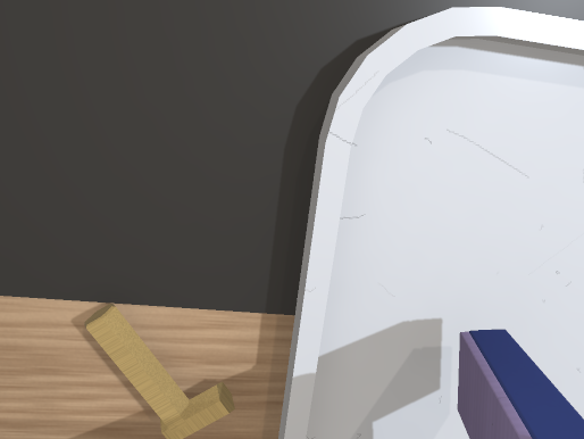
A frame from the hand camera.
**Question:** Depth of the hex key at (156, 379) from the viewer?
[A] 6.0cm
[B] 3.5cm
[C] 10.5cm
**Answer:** C

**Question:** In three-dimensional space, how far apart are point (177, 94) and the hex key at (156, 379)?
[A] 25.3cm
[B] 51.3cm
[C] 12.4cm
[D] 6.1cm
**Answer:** D

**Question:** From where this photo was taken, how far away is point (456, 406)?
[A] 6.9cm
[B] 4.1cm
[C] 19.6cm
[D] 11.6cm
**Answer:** D

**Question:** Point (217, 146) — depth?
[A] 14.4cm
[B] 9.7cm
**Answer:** B

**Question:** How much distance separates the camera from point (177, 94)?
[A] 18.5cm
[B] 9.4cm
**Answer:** B

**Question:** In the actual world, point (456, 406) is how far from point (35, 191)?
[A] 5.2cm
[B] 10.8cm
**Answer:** B

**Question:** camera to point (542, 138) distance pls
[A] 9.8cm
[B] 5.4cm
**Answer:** A

